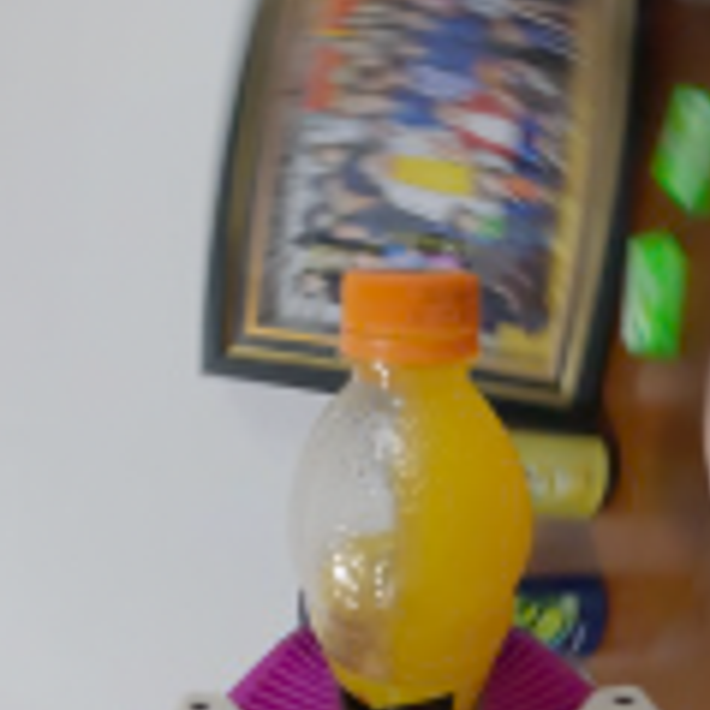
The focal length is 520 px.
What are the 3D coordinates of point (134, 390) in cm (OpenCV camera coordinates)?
(-24.2, 3.3, 53.3)

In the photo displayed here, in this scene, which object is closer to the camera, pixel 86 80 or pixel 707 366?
pixel 707 366

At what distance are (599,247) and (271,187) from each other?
0.926 feet

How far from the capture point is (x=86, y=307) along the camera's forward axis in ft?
1.694

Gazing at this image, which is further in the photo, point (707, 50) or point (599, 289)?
point (599, 289)

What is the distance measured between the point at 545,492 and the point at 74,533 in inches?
22.26

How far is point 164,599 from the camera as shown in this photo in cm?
58.7

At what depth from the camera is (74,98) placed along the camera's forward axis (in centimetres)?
46.8

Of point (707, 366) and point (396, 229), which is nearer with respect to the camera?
point (707, 366)

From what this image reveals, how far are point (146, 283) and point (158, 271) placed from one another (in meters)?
0.018

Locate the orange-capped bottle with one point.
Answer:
(402, 539)

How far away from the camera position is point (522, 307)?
0.427 m

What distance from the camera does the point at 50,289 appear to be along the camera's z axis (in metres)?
0.514

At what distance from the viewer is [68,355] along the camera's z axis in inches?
20.81

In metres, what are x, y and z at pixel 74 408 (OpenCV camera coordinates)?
(-0.327, 0.053, 0.540)

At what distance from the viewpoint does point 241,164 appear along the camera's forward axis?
41.9 centimetres

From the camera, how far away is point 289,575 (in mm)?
569

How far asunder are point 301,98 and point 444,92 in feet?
0.400
